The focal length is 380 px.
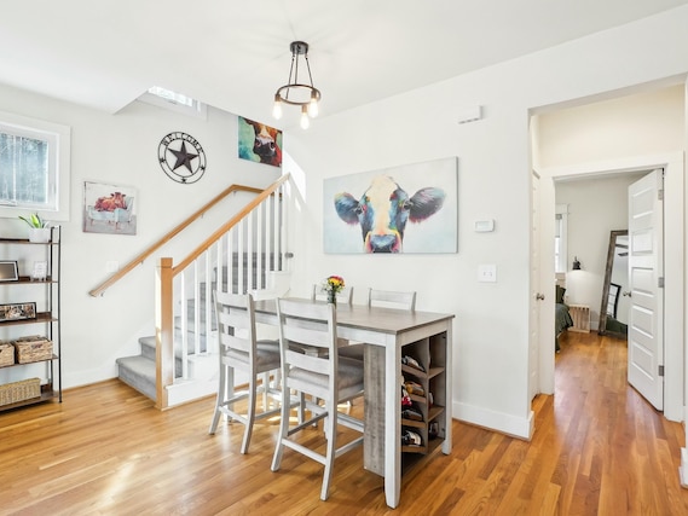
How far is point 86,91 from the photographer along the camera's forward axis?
10.2ft

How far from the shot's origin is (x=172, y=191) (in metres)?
4.18

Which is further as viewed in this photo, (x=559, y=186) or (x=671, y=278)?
(x=559, y=186)

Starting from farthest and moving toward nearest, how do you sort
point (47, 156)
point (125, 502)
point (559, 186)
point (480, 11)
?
1. point (559, 186)
2. point (47, 156)
3. point (480, 11)
4. point (125, 502)

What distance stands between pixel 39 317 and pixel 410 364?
10.0 feet

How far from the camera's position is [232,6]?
2.08m

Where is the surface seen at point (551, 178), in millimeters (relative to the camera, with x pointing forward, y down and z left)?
(3546, -726, -1885)

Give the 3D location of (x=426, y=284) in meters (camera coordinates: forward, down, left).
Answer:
(3.11, 0.21, -0.66)

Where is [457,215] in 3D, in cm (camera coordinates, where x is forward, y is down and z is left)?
(293, -32, -86)

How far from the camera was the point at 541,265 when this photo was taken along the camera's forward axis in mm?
3527

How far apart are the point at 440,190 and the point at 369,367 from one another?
1.58m

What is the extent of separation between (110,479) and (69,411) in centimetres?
125

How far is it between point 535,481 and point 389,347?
44.8 inches

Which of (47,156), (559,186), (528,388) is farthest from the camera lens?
(559,186)

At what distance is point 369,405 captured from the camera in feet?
6.72

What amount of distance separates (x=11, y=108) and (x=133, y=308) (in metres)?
2.04

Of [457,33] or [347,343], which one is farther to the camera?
[347,343]

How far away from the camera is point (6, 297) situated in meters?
3.07

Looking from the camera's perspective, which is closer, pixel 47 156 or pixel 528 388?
pixel 528 388

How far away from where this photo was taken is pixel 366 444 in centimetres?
208

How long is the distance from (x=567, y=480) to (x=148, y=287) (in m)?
3.89

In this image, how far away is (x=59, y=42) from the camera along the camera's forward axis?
240cm

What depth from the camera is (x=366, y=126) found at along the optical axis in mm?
3448
